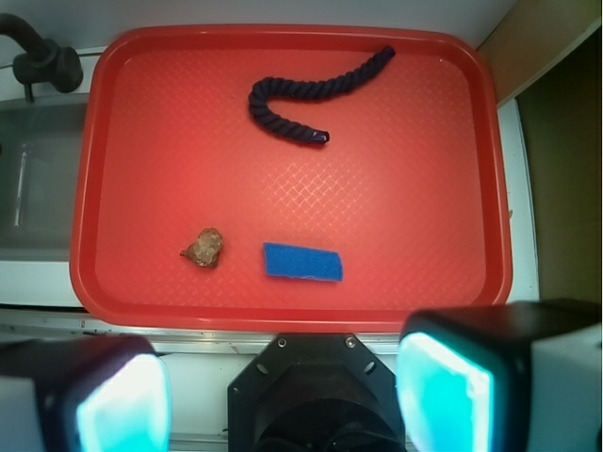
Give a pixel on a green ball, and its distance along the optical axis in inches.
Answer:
no green ball in view
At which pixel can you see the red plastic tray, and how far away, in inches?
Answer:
(490,188), 11.7 inches
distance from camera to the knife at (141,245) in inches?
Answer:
no knife in view
